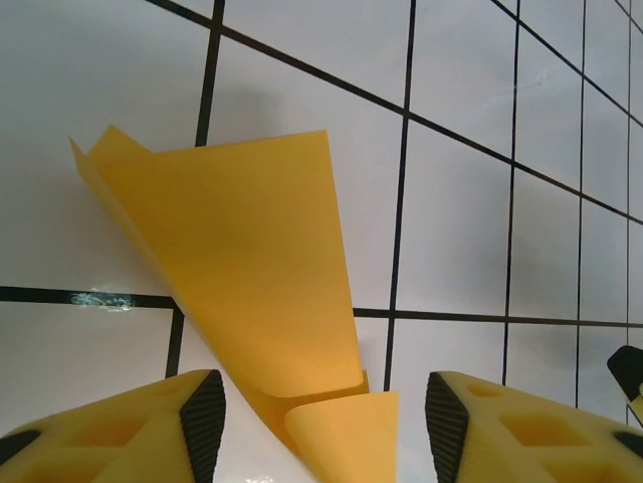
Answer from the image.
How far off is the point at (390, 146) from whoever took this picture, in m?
0.193 meters
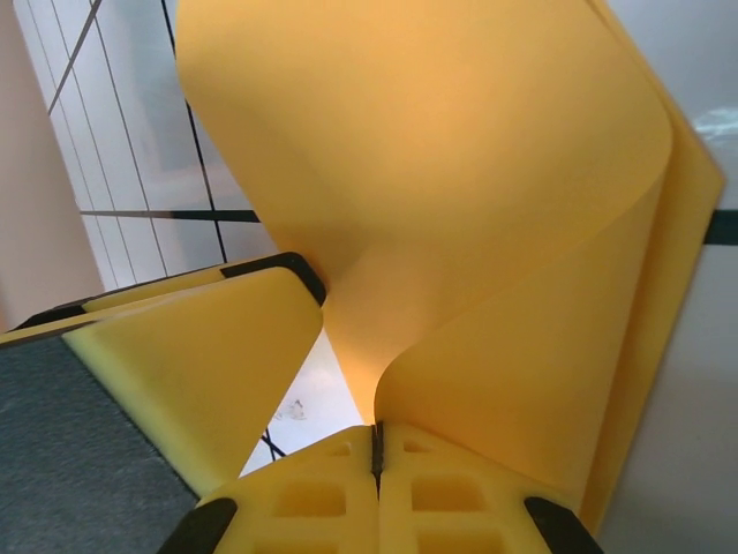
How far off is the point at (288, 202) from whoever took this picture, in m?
0.122 meters
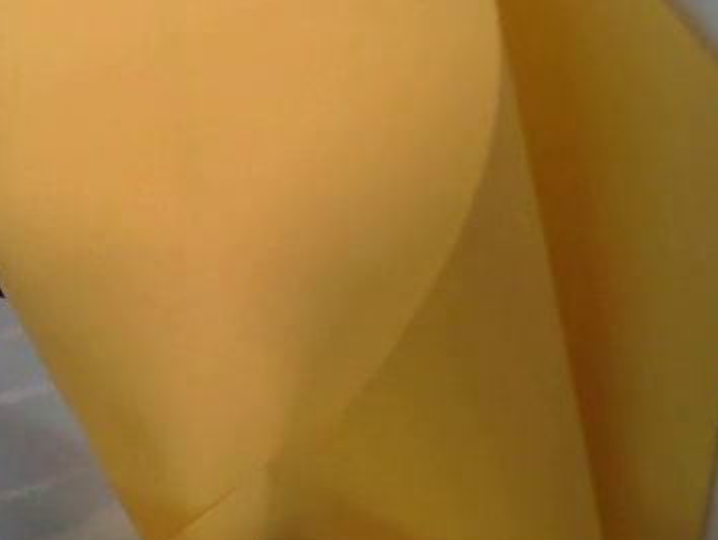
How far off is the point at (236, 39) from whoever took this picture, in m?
0.076 meters
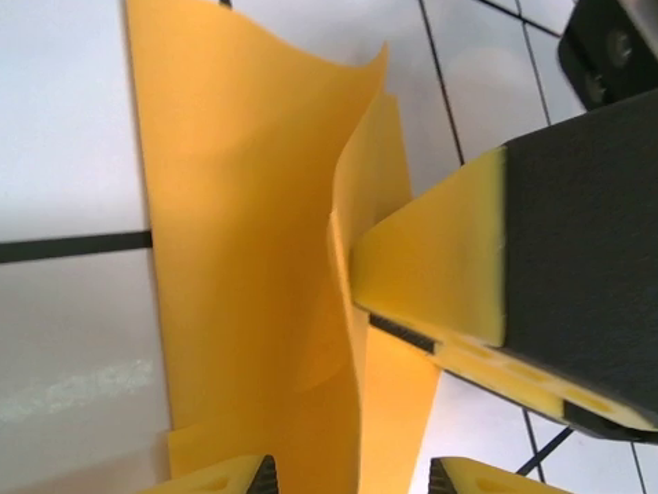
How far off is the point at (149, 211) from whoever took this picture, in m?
0.118 meters
